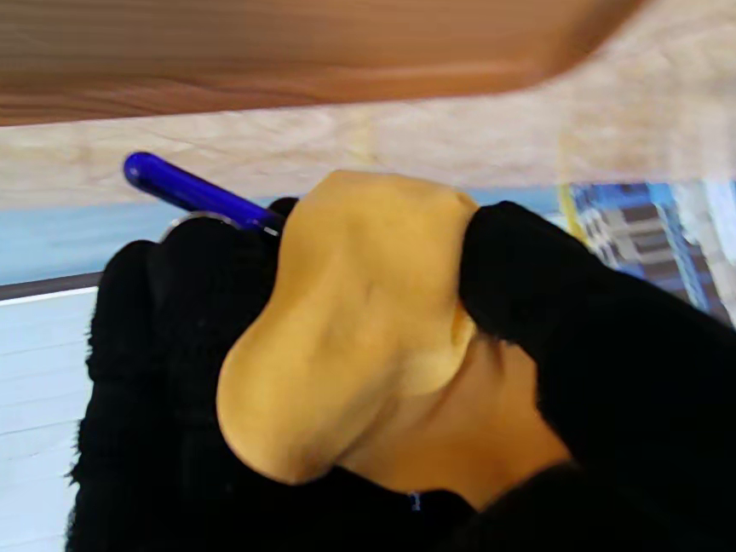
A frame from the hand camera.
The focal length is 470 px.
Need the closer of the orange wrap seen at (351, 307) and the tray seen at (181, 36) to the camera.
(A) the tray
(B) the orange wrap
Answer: (B)
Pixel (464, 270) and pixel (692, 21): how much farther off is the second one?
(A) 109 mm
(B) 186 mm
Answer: (A)
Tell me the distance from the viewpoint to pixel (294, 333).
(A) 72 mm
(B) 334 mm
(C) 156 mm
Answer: (A)
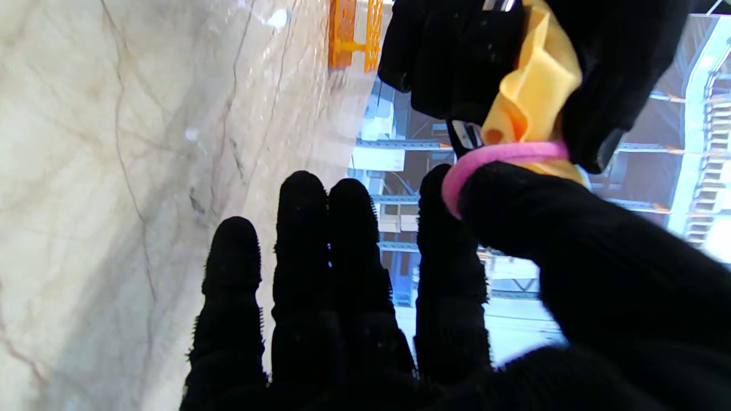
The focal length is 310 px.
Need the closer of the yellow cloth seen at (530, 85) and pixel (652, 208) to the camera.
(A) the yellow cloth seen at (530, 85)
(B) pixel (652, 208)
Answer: (A)
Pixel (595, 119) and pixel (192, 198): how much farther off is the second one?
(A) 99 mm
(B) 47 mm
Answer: (A)
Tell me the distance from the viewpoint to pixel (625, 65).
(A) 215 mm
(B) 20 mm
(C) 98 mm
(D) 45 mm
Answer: (C)
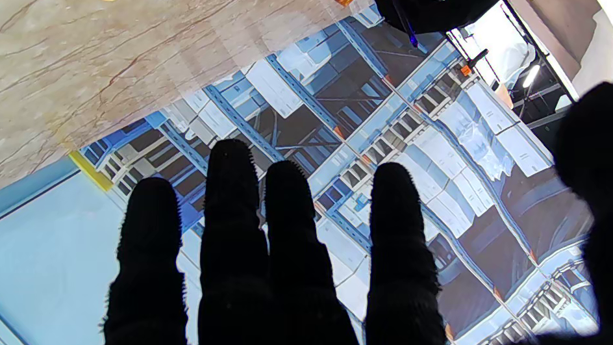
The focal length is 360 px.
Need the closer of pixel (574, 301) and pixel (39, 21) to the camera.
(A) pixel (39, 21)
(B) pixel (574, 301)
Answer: (A)
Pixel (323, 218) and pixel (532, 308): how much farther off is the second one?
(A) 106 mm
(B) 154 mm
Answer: (B)
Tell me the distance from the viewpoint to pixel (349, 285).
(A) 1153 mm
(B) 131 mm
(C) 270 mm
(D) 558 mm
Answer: (D)
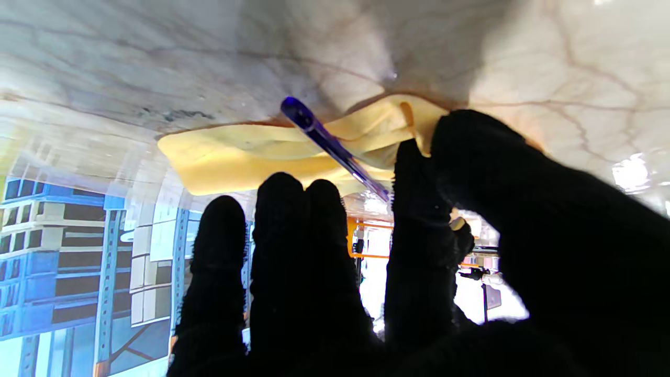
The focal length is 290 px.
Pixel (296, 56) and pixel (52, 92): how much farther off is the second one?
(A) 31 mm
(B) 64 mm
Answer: (A)
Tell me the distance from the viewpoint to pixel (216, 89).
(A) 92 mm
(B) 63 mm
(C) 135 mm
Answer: (A)
